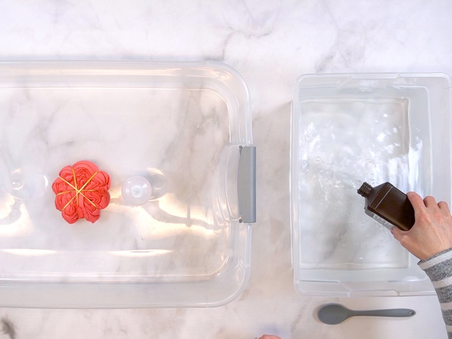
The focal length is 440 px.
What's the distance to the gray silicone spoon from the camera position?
Its depth is about 85.2 centimetres.
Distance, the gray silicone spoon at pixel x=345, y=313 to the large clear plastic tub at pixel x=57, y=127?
About 66.9 centimetres, straight-line.
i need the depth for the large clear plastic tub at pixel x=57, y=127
Somewhere near 86.8 centimetres.
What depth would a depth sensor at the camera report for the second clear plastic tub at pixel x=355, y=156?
Its depth is about 83.2 centimetres.
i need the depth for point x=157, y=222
Close to 87.6 centimetres.
